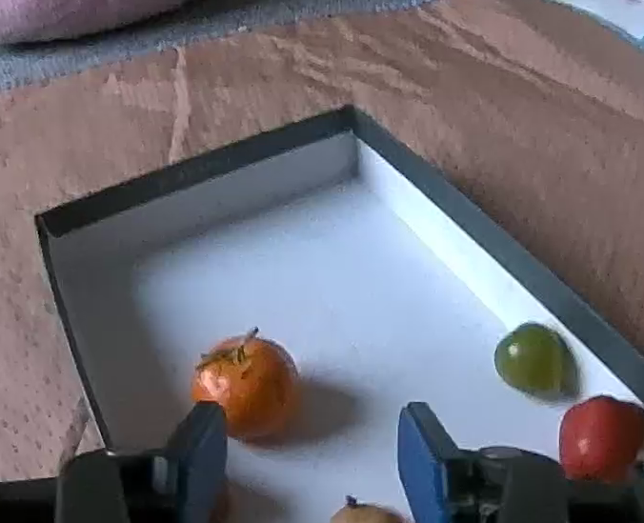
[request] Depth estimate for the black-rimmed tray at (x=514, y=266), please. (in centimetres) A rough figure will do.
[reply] Maybe 29cm.
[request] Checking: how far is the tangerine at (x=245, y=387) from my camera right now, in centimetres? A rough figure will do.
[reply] 25cm from the camera.
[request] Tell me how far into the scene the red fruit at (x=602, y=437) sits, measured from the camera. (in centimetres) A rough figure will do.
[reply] It's roughly 23cm from the lens.
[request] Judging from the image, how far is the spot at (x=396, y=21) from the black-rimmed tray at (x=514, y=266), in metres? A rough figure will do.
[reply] Around 0.32m, point to point.
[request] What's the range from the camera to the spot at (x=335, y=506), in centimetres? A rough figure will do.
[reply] 25cm, roughly.
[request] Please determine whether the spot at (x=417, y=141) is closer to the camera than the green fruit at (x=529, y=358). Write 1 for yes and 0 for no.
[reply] 0
